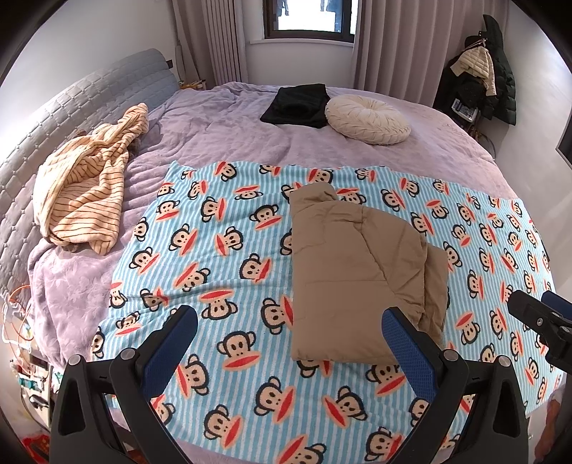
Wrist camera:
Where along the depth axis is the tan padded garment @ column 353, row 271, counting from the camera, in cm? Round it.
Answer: 34 centimeters
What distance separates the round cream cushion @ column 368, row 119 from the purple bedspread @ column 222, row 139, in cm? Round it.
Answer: 58 centimeters
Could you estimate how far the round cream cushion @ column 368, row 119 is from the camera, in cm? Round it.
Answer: 69 centimeters
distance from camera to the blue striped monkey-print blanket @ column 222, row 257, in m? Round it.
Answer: 0.49 meters
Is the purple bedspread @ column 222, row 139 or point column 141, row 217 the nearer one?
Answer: point column 141, row 217
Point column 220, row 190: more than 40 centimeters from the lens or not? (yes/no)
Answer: yes
